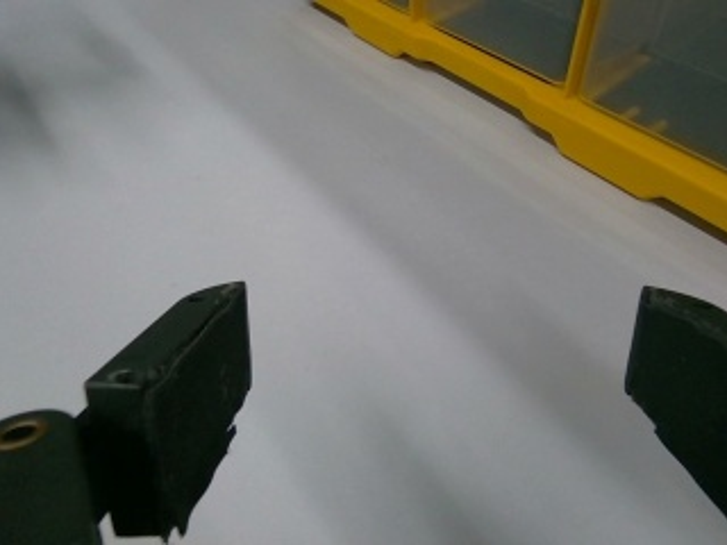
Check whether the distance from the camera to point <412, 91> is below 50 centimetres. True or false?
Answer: True.
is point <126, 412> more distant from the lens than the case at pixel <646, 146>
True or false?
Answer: False.
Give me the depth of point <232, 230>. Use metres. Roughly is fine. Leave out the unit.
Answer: 0.25
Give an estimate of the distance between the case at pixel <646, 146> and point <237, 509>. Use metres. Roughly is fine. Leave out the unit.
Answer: 0.23
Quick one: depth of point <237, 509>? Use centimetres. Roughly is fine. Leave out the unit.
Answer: 16
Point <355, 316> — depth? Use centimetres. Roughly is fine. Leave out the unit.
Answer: 21
